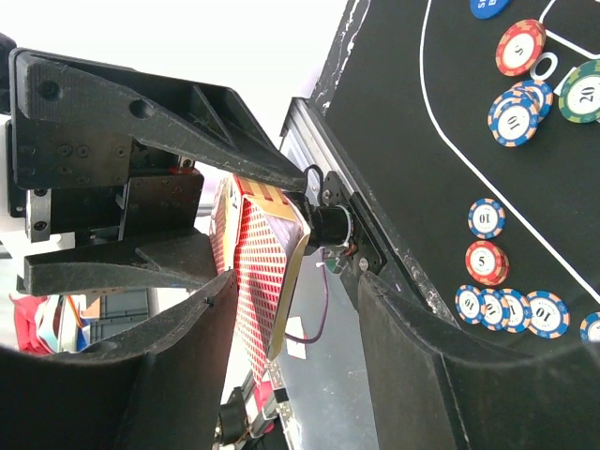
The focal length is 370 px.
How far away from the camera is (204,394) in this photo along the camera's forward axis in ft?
0.319

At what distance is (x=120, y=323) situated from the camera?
2.264 metres

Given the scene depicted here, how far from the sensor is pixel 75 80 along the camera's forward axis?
144 millimetres

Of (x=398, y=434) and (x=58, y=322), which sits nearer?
(x=398, y=434)

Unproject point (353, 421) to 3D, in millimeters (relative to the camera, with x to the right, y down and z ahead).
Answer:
(86, 312, 591)

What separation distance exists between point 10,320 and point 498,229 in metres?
2.786

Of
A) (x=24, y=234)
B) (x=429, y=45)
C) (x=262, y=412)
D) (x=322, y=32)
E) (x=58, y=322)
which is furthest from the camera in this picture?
(x=58, y=322)

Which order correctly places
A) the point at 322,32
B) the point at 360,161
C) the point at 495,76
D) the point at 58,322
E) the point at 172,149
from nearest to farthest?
the point at 172,149
the point at 495,76
the point at 360,161
the point at 322,32
the point at 58,322

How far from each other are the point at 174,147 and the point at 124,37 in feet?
1.731

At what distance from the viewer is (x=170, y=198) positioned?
0.694 feet

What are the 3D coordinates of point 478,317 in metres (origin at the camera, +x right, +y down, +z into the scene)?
(0.180, 0.089, 0.368)

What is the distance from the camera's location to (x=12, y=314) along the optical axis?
88.83 inches

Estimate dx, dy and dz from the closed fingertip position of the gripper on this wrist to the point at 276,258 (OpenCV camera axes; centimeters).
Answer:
(-0.7, -0.9, -1.6)

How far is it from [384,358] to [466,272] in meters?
0.327

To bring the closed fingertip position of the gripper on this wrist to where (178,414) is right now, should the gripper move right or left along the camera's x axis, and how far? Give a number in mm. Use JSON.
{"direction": "left", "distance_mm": 24}

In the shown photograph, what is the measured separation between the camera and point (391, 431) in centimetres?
9.3

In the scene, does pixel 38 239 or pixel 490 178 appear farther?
pixel 490 178

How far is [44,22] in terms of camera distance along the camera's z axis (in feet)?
1.710

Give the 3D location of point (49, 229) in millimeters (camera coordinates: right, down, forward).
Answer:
(-124, 0, 179)

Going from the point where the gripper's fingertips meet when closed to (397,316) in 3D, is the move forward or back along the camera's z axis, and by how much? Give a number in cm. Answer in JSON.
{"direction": "back", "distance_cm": 5.5}

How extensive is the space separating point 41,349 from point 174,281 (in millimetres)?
2521

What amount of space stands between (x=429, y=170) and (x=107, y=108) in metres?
0.362

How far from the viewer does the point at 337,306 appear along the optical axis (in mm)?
626

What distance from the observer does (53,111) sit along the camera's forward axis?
14.6cm

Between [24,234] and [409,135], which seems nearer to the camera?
[24,234]

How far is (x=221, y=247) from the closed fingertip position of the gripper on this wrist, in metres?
0.061

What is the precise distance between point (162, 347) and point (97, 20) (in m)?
0.635
